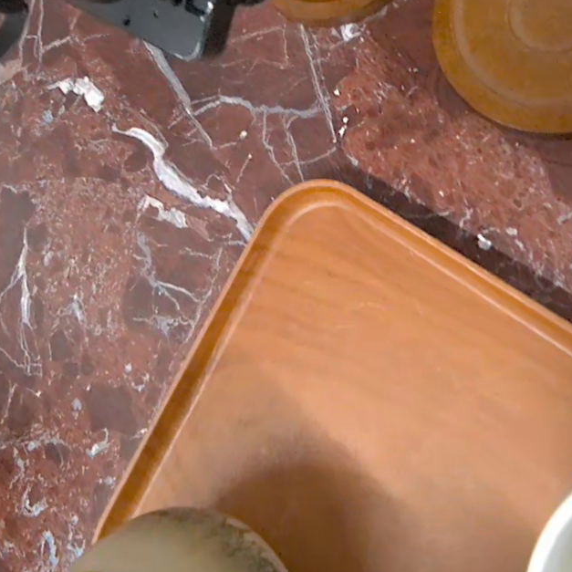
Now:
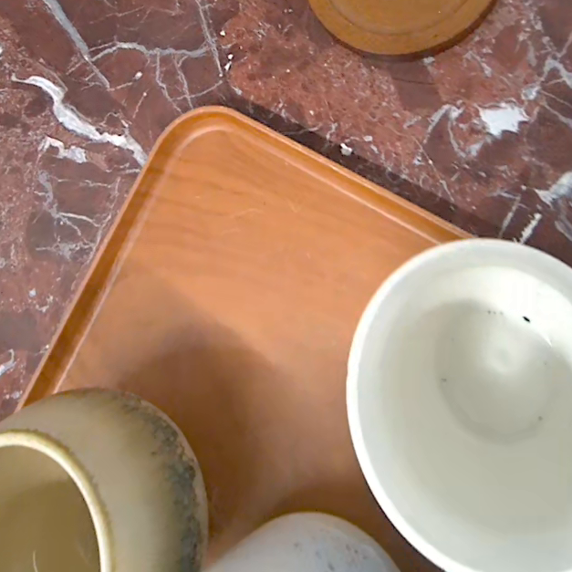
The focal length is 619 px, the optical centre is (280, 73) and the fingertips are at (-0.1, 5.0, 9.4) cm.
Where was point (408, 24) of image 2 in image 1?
[564, 95]
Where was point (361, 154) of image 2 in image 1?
[503, 250]
